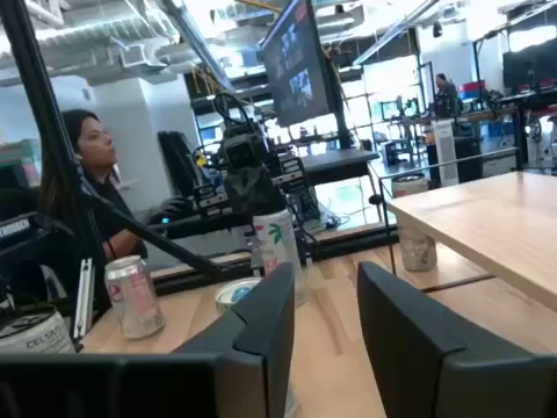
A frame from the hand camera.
Forward distance along the approach axis, fingertips to the white can at pixel <30, 332> (m)? 0.158
How much do the fingers need to go left or right to get in line with the white can at pixel <30, 332> (m)? left: 0.229
In the camera on the hand, the white can at pixel <30, 332> is how much up or down from the gripper center line (m)? down: 0.146
